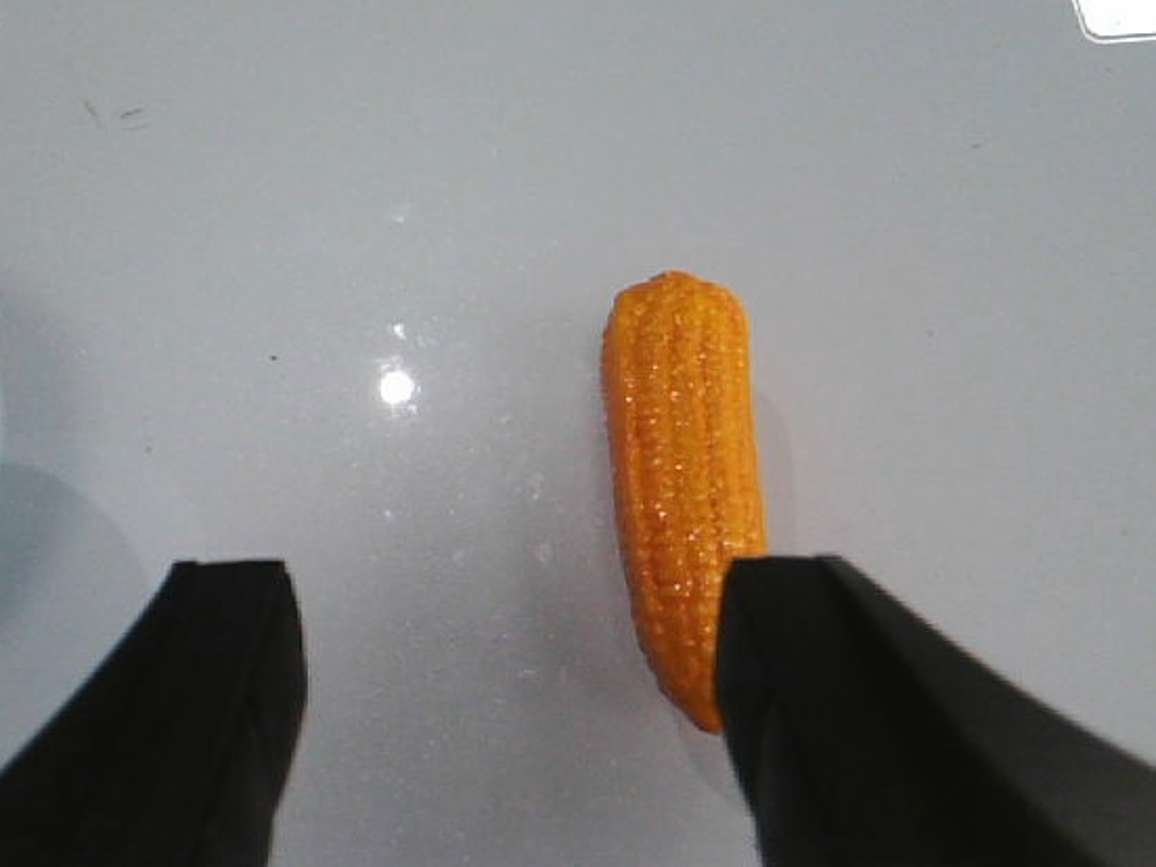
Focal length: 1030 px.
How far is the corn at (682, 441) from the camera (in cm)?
30.4
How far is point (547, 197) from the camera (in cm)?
40.2
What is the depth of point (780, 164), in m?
0.393
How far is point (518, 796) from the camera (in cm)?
29.3
